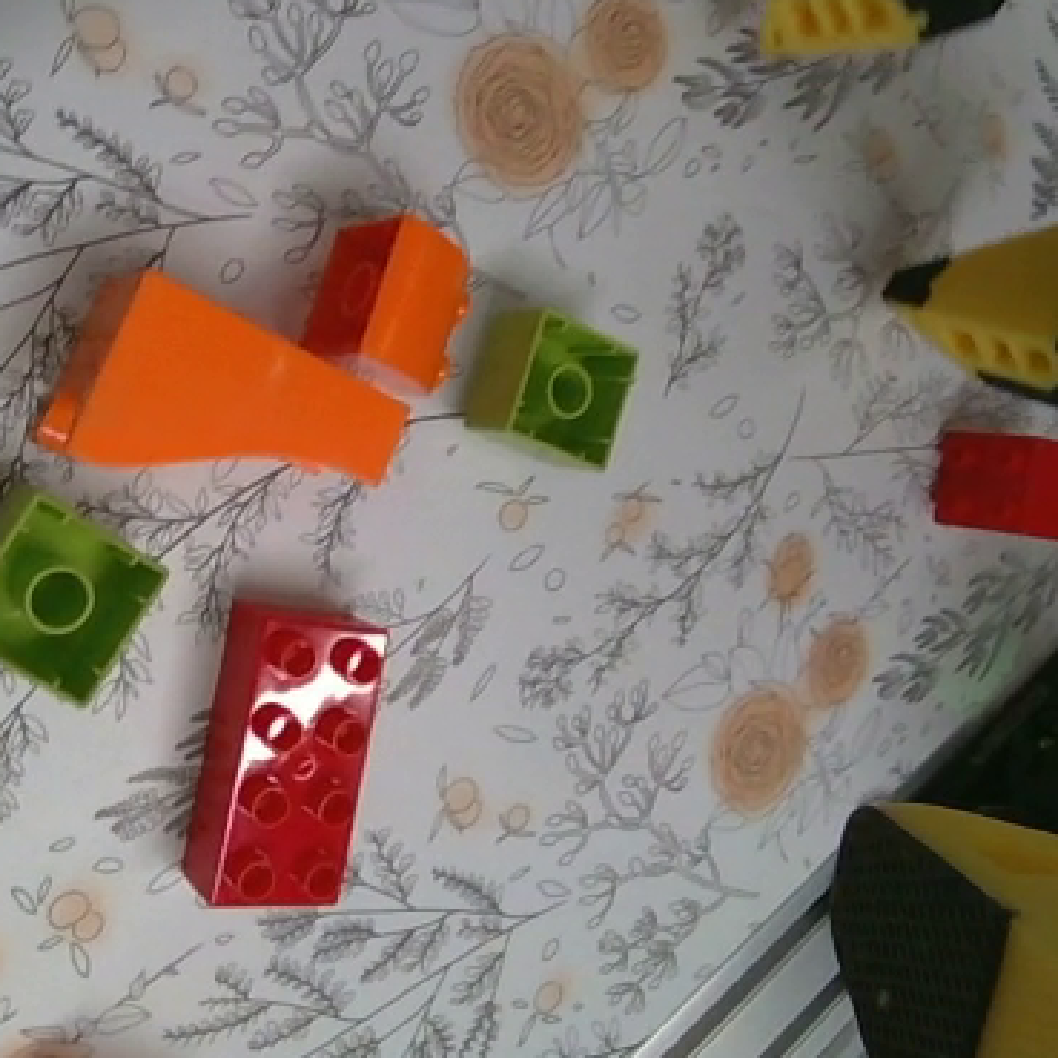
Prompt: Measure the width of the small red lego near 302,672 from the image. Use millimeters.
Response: Maybe 35 millimeters.

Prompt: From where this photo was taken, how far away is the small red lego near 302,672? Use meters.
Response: Approximately 0.24 meters.

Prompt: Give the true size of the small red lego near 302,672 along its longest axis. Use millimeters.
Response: Around 63 millimeters, longest side.

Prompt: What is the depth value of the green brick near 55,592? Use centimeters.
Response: About 22 centimeters from the camera.

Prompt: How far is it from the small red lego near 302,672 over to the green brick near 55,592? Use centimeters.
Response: Straight line: 6 centimeters.

